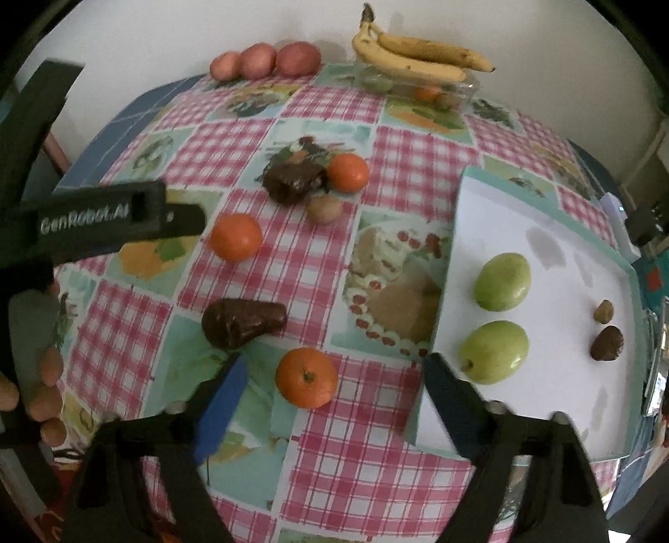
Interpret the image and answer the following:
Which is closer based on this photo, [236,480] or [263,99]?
[236,480]

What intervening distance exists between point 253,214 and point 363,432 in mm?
190

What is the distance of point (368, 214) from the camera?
0.674 ft

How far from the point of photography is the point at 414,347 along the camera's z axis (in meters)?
0.164

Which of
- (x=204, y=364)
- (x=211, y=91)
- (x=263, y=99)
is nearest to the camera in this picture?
(x=204, y=364)

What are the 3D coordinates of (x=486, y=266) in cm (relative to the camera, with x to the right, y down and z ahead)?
(10.7, -1.4, 15.7)

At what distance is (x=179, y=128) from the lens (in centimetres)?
28.1

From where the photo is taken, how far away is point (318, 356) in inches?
5.55

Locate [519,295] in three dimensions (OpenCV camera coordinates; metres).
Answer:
(0.127, 0.006, 0.142)

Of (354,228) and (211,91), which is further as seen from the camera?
(211,91)

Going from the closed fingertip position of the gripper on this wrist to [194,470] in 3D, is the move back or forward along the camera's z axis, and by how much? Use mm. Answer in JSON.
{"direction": "back", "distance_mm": 83}

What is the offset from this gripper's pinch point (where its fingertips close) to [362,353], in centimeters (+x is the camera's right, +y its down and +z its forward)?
(1.8, 0.7, 3.4)

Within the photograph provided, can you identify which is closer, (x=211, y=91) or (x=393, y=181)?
(x=393, y=181)

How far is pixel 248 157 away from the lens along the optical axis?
240 millimetres

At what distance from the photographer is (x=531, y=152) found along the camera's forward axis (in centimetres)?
24.8

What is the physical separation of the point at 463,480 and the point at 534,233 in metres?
0.232

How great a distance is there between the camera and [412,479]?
0.127 m

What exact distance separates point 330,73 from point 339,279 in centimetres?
40.2

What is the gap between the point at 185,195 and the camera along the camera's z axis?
0.223 meters

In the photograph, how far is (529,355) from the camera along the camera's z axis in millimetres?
153

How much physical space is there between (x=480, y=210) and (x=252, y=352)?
9.00 inches

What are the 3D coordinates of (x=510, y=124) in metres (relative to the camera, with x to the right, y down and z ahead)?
(0.295, -0.271, 0.285)

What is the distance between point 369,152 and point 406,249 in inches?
4.73

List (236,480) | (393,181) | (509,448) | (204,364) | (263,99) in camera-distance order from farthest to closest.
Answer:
(263,99) → (393,181) → (204,364) → (236,480) → (509,448)

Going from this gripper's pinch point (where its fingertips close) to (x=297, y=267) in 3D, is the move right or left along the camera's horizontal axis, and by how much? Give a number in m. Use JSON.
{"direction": "left", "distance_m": 0.028}

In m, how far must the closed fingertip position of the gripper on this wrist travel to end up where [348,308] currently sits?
0.052
